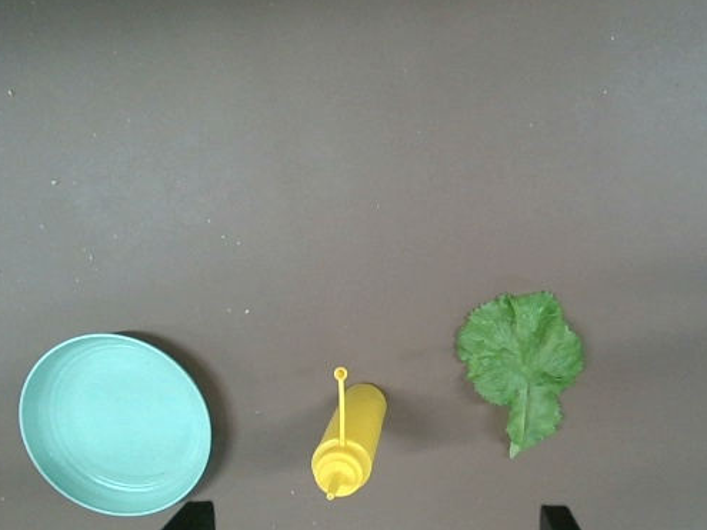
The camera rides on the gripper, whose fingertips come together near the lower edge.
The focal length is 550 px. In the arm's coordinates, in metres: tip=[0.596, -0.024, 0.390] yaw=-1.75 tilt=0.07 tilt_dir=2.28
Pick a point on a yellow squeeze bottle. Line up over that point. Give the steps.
Yellow squeeze bottle: pixel (344, 456)
Where the gripper would land: (422, 309)
Offset right in the picture ≈ -0.033 m
Offset up in the picture ≈ -0.033 m
Picture right, in the arm's axes = (cos(yaw), sin(yaw)) = (cos(-1.75), sin(-1.75)) = (-0.178, -0.984)
Picture up, in the arm's axes = (-sin(yaw), cos(yaw)) = (0.984, -0.178)
Move = offset right × picture right + offset up × picture up = -0.033 × (-0.178, -0.984) + (-0.033) × (0.984, -0.178) = (-0.027, 0.038) m
Target = tip + move = (0.596, -0.024) + (-0.027, 0.038) = (0.569, 0.014) m
Distance to move = √((-0.027)² + 0.038²) = 0.047 m
Lined up already (within 0.02 m)? 0.047 ≥ 0.02, so no
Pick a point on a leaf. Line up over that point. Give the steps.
Leaf: pixel (519, 349)
Where the gripper would land: (422, 309)
Offset right in the picture ≈ 0.095 m
Offset up in the picture ≈ -0.040 m
Picture right, in the arm's axes = (cos(yaw), sin(yaw)) = (cos(-1.75), sin(-1.75)) = (-0.178, -0.984)
Picture up, in the arm's axes = (-sin(yaw), cos(yaw)) = (0.984, -0.178)
Move = offset right × picture right + offset up × picture up = 0.095 × (-0.178, -0.984) + (-0.040) × (0.984, -0.178) = (-0.056, -0.086) m
Target = tip + move = (0.596, -0.024) + (-0.056, -0.086) = (0.540, -0.110) m
Distance to move = √((-0.056)² + (-0.086)²) = 0.103 m
Lined up already (within 0.02 m)? 0.103 ≥ 0.02, so no
